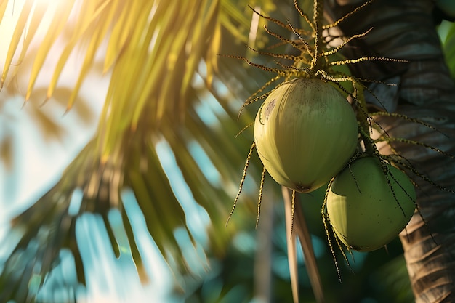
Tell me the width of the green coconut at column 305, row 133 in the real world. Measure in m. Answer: roughly 0.19 m
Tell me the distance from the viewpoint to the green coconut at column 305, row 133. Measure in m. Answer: roughly 1.77 m
